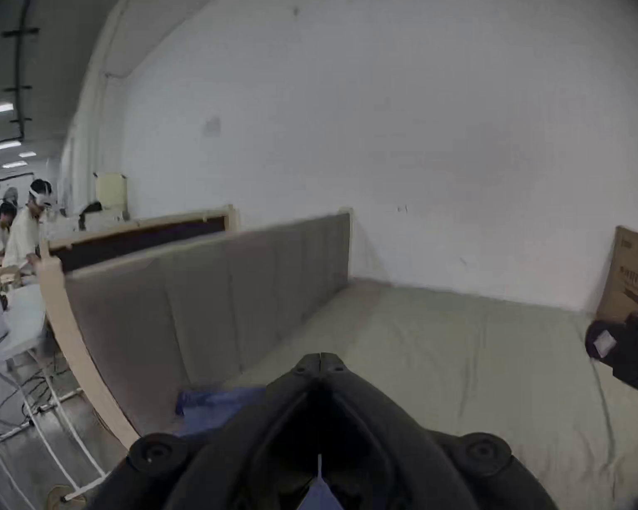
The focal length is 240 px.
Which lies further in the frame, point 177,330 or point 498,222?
point 498,222

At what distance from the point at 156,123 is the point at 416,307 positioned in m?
2.880

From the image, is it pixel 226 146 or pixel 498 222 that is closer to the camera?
pixel 498 222

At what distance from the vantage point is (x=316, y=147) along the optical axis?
1.211 m

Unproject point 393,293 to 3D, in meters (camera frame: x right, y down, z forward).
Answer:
(0.345, 0.179, 1.051)

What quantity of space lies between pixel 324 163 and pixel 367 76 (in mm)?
540

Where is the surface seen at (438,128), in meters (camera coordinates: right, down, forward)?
(0.553, -0.593, 0.915)

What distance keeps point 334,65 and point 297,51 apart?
30.5 centimetres

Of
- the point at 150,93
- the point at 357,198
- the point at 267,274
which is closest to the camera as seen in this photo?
the point at 267,274

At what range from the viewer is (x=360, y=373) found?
55.1cm

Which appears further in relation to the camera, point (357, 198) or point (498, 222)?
point (357, 198)

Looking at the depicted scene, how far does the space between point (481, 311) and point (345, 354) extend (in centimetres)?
64.6

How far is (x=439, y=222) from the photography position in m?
1.019

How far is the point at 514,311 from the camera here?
805mm

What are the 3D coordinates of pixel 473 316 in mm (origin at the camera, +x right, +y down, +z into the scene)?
(619, 245, 799)

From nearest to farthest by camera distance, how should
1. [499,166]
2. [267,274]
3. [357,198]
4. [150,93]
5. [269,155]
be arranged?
[267,274], [499,166], [357,198], [269,155], [150,93]

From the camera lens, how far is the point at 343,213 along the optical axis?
1.076 meters

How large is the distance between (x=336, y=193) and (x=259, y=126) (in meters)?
0.691

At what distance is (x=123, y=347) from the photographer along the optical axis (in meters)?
0.277

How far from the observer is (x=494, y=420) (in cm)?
34.1

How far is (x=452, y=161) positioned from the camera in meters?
0.925

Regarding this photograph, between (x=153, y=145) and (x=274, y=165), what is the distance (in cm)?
174.5

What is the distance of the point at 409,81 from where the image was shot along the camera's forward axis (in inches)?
35.68
